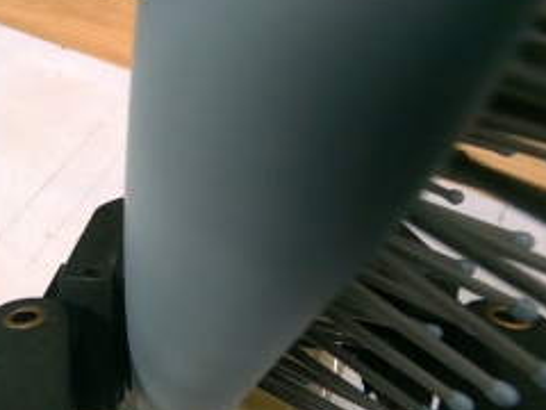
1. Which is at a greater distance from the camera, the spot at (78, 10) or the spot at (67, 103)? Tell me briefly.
The spot at (78, 10) is the farther one.
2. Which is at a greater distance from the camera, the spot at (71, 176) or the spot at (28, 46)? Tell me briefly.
The spot at (28, 46) is the farther one.
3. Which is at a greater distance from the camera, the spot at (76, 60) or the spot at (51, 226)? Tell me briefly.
The spot at (76, 60) is the farther one.
